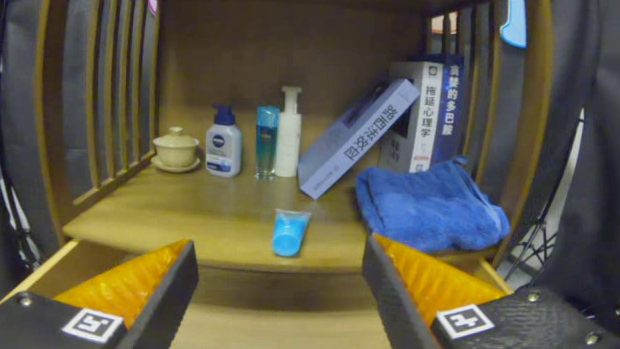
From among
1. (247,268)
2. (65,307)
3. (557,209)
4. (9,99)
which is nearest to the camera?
(65,307)

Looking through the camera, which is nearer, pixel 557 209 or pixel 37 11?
pixel 37 11

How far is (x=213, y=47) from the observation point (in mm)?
565

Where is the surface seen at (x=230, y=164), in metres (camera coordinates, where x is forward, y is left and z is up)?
(0.559, 0.137, 0.018)

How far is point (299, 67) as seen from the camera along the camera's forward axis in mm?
595

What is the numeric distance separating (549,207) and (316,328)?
1.014 meters

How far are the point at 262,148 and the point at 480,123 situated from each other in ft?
1.194

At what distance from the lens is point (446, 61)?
444mm

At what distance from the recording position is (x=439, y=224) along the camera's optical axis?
34.1 centimetres

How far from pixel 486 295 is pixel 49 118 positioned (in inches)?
15.65

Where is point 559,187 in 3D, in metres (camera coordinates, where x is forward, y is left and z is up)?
(0.948, -0.912, -0.107)

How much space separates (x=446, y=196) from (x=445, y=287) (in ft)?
1.088

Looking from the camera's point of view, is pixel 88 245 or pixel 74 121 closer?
pixel 88 245

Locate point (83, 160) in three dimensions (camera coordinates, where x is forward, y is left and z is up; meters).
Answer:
(0.638, 0.526, 0.014)

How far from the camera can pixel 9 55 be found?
0.450 m

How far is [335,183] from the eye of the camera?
581mm

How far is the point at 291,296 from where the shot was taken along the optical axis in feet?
1.490

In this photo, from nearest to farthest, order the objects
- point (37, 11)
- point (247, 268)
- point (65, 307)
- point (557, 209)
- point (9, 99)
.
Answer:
point (65, 307)
point (247, 268)
point (37, 11)
point (9, 99)
point (557, 209)

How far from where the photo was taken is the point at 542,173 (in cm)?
83.6

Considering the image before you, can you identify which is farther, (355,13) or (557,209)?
(557,209)

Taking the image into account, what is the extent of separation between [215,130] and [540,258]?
1.409 m

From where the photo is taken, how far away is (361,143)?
0.482 metres

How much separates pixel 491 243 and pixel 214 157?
45.7 cm
